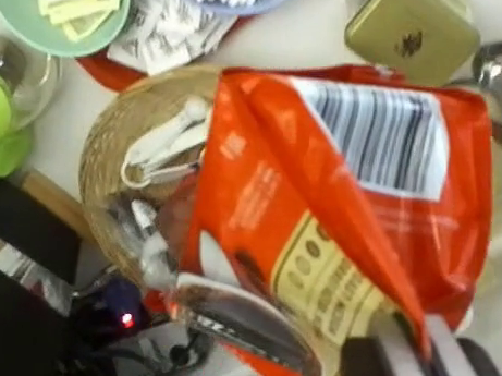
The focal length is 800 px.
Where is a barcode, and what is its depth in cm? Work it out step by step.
Pixel: (384, 124)
Opposite edges: (361, 183), (373, 87)
Span in the image = sqrt((373 - 361)^2 + (183 - 87)^2) = 97 px
Actual span: about 2.2 cm
Depth = focal length * actual span / span in the image = 800 * 2.2 / 97 = 18.1 cm
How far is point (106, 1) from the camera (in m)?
0.670
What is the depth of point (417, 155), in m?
0.174
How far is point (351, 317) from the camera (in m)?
0.168
